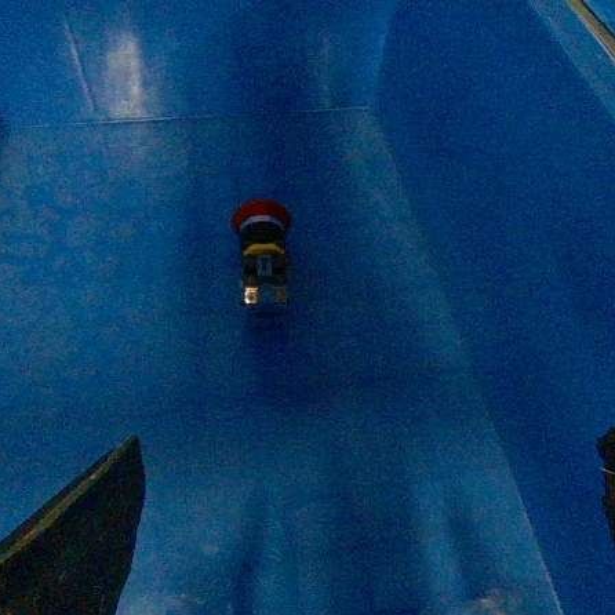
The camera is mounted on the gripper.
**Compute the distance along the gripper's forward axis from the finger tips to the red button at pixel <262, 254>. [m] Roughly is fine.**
Approx. 0.24m.

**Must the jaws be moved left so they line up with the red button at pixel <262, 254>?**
Yes.

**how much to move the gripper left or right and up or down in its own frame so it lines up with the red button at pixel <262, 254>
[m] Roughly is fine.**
0.04m to the left, 0.05m down.

